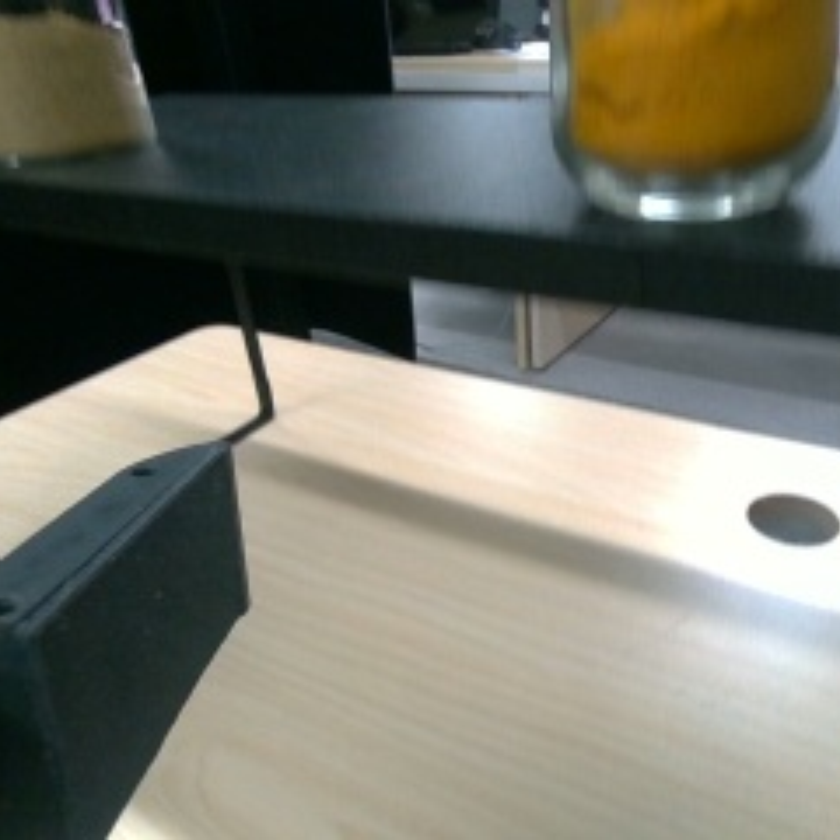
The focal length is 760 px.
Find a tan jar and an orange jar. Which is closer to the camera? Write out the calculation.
Tan jar: at (43, 71), depth ~ 24.2 cm
Orange jar: at (701, 92), depth ~ 13.5 cm
Comparison: 13.5 < 24.2
Answer: orange jar
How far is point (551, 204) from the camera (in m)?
0.169
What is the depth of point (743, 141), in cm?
13.9
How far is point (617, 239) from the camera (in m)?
0.145
